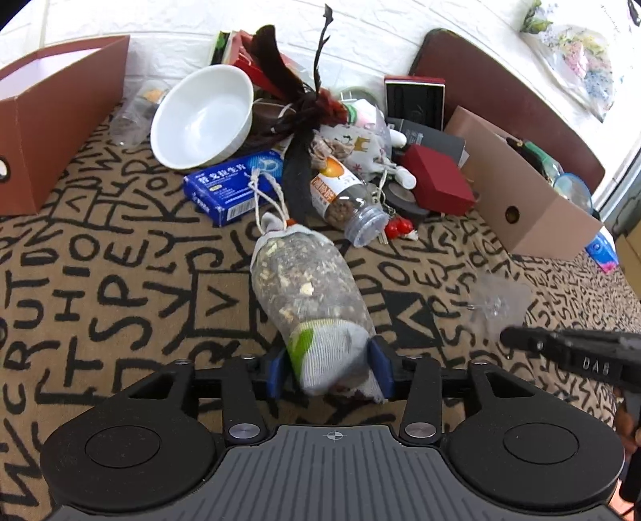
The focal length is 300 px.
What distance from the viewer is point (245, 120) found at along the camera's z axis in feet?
0.776

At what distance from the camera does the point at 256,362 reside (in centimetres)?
10.3

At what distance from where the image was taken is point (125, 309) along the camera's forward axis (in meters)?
0.154

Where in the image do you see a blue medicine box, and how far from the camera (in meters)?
(236, 184), 0.239 meters

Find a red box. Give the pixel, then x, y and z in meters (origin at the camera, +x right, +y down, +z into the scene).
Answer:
(438,184), at (0.119, -0.096, 0.306)

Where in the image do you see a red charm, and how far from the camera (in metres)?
[393,230], 0.286 metres

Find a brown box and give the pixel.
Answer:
(52, 116)

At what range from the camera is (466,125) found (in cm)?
43.4

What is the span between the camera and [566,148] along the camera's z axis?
1.906 ft

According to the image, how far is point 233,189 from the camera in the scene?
234mm

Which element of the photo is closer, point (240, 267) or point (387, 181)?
point (240, 267)

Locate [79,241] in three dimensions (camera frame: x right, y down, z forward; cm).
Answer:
(-19.0, -2.3, 16.5)

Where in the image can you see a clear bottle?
[344,200]

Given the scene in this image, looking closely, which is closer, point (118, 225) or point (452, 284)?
point (118, 225)

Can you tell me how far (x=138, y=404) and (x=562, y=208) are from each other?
47.7cm

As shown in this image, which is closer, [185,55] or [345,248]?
[345,248]

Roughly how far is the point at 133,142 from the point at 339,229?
250mm

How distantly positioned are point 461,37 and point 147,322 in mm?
597

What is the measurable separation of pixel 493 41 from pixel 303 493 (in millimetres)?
674

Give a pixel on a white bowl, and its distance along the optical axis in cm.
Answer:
[202, 116], 27.0 cm

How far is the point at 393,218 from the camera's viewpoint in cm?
29.1

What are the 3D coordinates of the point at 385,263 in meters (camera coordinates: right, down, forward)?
(0.049, -0.008, 0.265)

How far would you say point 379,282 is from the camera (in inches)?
9.68
